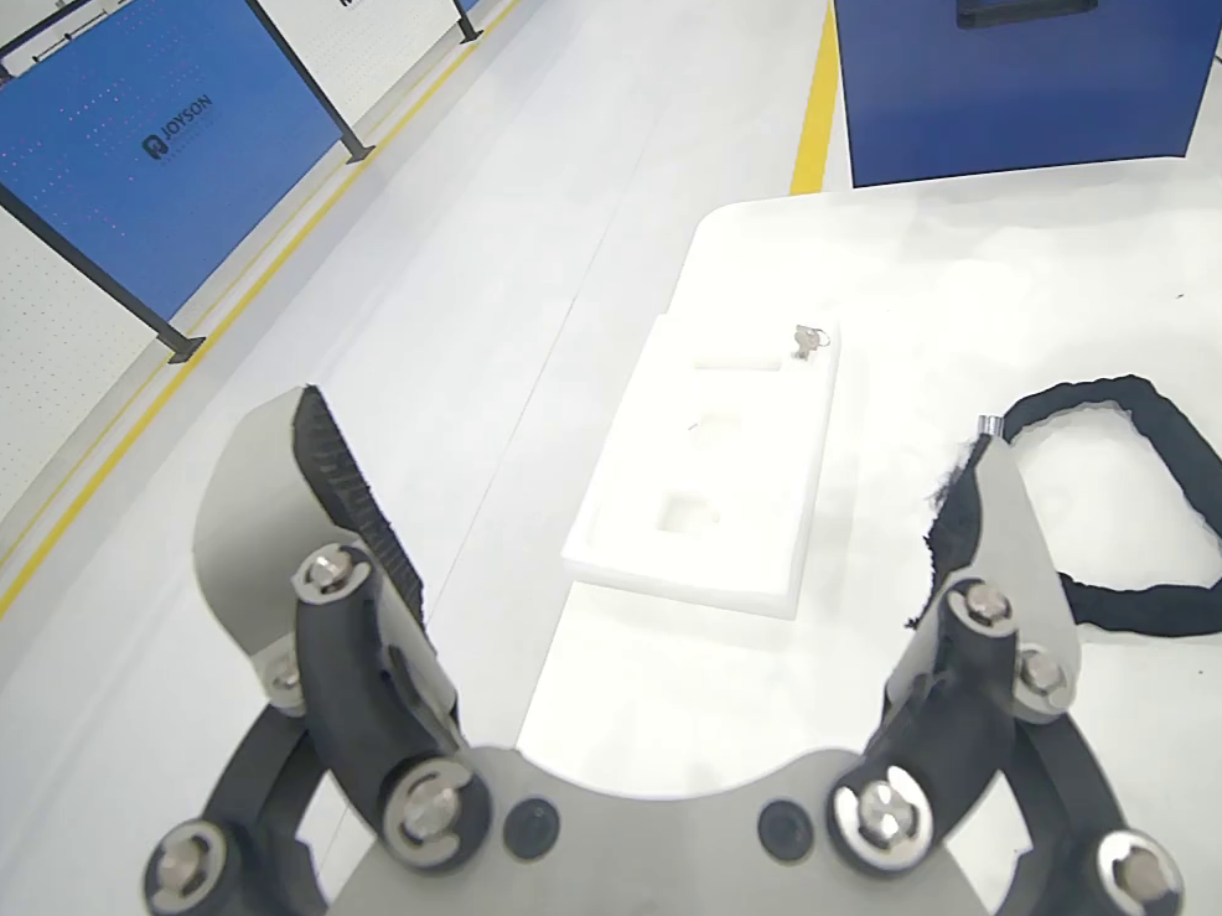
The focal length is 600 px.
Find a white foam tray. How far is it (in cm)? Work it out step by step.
Location: (704, 481)
Edge pixels: (610, 432), (820, 469)
Apparent size = √((820 - 610)² + (469 - 432)²) = 213 px
Real size ≈ 20.5 cm
Depth = focal length · real size / apparent size = 600 · 20.5 / 213 = 57.7 cm
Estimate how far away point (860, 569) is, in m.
0.471
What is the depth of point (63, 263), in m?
2.103
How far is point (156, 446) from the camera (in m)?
2.084
